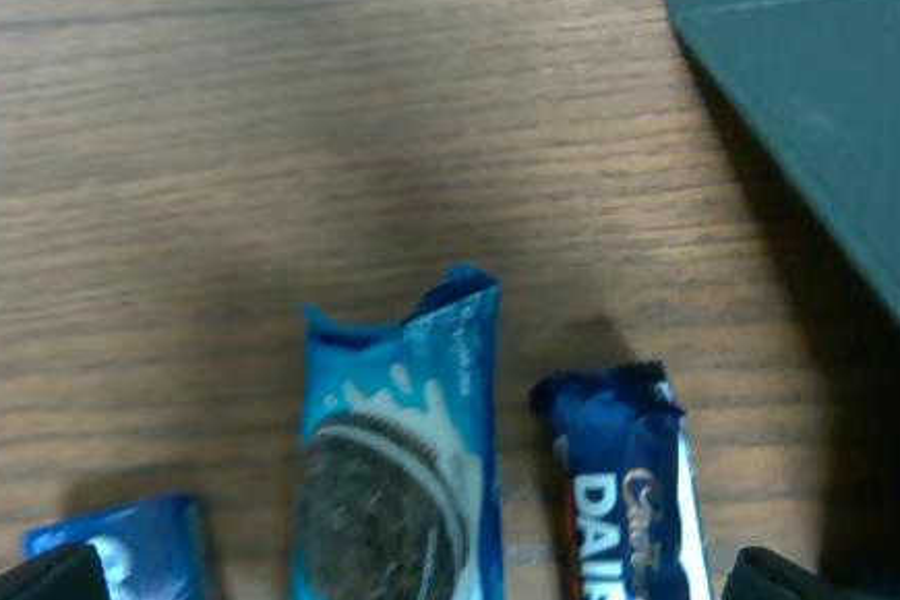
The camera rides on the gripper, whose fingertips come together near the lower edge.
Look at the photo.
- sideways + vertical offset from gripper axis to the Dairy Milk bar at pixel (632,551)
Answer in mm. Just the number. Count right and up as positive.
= [49, -32]
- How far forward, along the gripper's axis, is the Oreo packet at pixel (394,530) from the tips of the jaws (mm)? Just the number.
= 32
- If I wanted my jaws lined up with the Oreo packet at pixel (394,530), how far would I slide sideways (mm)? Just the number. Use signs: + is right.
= -2
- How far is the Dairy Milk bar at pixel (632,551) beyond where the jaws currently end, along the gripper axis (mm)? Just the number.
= 40
